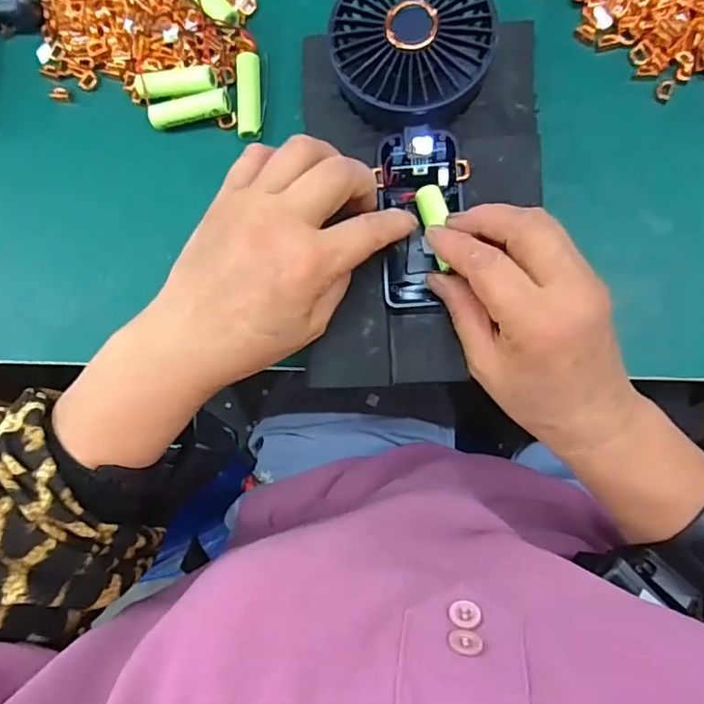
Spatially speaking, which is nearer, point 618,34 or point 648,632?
point 648,632

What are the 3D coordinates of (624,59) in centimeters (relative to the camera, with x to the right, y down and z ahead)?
(16.2, -17.4, 33.1)

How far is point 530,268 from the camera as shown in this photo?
244 millimetres

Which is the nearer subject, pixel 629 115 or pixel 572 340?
pixel 572 340

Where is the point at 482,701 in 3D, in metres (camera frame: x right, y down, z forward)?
(0.044, 0.119, 0.183)

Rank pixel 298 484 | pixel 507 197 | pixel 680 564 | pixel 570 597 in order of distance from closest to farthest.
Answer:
pixel 570 597 < pixel 680 564 < pixel 507 197 < pixel 298 484

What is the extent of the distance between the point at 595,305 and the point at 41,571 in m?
0.277

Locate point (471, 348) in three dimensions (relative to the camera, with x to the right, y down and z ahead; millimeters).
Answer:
(60, -1, 275)

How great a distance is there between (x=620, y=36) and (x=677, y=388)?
1.591ft

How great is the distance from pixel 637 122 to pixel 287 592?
0.323 m

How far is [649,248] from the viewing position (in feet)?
1.063

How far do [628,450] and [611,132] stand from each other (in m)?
0.193

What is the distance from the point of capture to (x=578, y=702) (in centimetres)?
18.3

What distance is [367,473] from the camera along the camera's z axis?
0.435 metres

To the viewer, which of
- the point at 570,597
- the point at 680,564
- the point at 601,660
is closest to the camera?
the point at 601,660

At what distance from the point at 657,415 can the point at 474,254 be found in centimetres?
12.3

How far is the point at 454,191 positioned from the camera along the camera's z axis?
0.983ft

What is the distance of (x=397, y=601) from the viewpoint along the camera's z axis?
22.0 cm

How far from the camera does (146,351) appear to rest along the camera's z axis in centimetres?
25.1

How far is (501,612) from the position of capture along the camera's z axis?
0.714 feet

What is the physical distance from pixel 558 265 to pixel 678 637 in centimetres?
15.4

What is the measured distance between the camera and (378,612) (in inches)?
8.37

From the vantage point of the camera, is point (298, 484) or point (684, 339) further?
point (298, 484)
